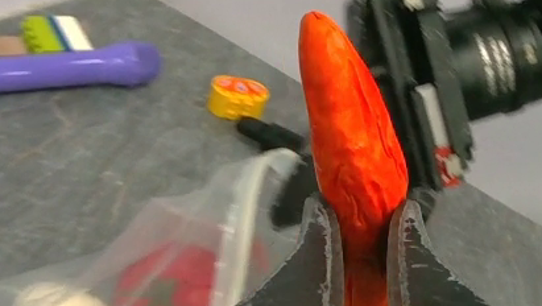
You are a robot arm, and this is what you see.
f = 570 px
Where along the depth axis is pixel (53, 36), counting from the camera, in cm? 64.8 centimeters
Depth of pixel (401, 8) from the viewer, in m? 0.255 meters
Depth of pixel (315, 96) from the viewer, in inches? 4.9 inches
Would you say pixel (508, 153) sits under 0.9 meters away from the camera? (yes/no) Yes
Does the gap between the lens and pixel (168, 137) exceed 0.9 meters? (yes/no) No
